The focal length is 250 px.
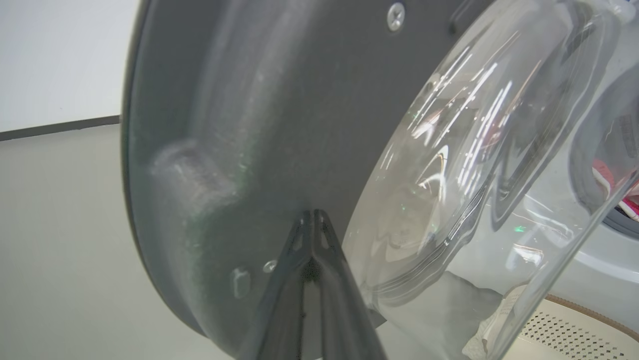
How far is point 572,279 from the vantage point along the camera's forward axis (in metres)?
0.437
